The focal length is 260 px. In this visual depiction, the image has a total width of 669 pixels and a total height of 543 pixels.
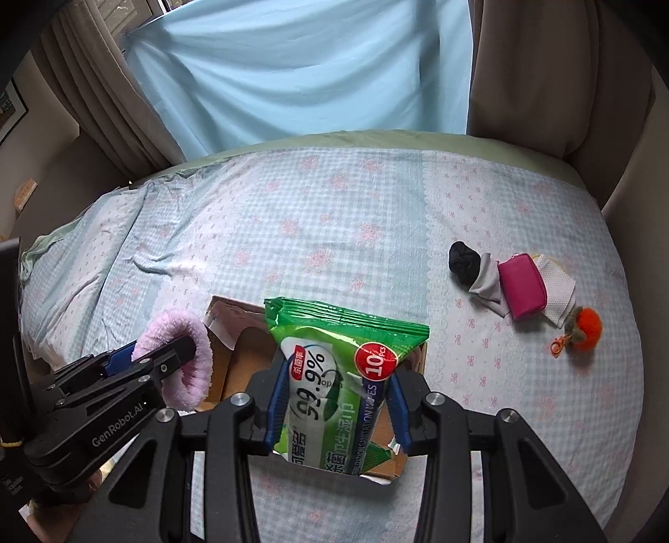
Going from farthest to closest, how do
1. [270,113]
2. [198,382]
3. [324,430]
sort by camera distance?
[270,113]
[198,382]
[324,430]

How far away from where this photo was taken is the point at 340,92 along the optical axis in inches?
28.55

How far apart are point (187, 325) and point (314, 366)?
119 mm

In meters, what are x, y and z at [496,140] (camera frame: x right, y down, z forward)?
(0.475, -0.427, 0.551)

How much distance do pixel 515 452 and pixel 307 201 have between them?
57.5 cm

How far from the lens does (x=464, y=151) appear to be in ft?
1.750

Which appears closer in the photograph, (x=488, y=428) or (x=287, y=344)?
(x=488, y=428)

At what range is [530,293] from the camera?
1.061 feet

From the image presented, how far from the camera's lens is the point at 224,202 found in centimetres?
62.8

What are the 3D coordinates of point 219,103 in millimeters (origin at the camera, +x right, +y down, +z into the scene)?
(-482, -769, 797)

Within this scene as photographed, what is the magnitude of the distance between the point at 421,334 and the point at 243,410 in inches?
3.20

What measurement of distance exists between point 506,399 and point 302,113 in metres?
1.072

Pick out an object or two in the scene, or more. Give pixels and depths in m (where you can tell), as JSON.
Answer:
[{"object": "magenta pouch", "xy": [523, 288], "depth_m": 0.333}, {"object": "orange pompom keychain", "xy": [586, 326]}, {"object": "white cloth", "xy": [558, 288]}, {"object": "box", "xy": [234, 364], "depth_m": 0.417}, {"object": "checked bedsheet", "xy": [335, 234], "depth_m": 0.497}, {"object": "black-and-grey sock", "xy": [477, 272], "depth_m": 0.376}]

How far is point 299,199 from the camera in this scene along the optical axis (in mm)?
566

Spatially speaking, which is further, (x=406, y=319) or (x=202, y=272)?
(x=202, y=272)

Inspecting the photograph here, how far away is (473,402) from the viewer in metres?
0.321

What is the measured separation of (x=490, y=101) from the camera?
0.467m

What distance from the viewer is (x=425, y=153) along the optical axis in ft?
1.794
